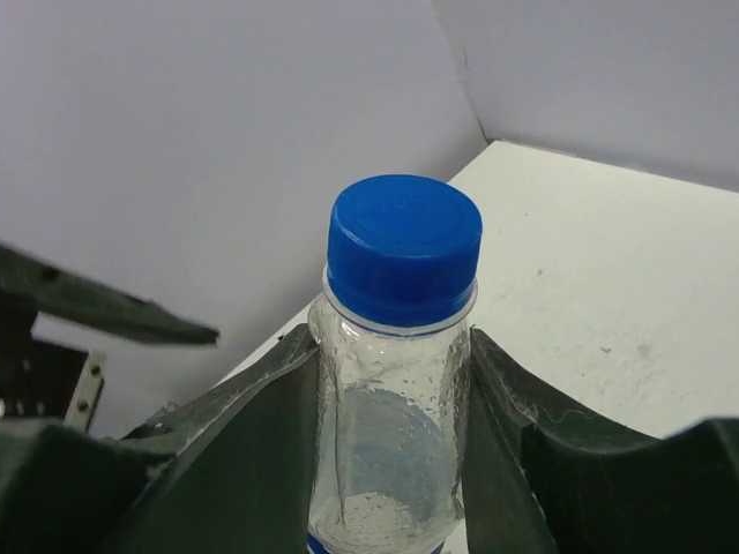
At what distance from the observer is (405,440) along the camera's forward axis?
0.378 ft

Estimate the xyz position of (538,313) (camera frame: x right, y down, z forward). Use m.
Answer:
(0.211, 0.045, 0.613)

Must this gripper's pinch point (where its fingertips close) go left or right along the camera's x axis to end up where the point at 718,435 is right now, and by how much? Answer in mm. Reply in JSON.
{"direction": "right", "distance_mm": 19}

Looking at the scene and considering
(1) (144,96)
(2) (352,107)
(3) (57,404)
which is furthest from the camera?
(2) (352,107)

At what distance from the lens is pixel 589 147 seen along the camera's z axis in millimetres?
766

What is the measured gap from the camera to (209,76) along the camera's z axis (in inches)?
27.34

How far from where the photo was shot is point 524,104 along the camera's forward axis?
2.695 feet

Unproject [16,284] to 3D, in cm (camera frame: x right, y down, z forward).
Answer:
(-15.8, 0.3, 23.3)

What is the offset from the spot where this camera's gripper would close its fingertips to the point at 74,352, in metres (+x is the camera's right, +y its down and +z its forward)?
(-0.161, 0.022, 0.122)

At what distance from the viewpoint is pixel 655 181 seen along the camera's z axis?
67.2 cm

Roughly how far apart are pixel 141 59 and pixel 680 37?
2.125ft

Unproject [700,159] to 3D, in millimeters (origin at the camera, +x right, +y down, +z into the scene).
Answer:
(431, -152, 621)

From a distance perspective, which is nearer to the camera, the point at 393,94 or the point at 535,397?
the point at 535,397

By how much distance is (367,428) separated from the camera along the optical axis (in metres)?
0.115

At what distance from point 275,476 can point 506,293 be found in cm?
60.3

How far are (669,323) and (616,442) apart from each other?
54.0 cm

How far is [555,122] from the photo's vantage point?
2.589 ft

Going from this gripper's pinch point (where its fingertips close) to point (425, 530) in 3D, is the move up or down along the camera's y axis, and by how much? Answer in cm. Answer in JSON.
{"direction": "down", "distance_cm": 4.9}

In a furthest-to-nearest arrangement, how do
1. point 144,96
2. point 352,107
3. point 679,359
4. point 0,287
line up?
point 352,107
point 144,96
point 679,359
point 0,287

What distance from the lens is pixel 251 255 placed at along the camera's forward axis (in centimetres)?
81.7

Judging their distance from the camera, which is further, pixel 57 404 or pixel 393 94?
pixel 393 94

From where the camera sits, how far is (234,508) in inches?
2.86

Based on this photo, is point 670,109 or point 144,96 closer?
point 670,109

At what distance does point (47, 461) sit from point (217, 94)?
0.745m

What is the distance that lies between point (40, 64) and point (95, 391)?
504mm

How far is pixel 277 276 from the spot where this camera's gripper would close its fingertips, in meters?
0.723

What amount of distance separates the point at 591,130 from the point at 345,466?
2.486 feet
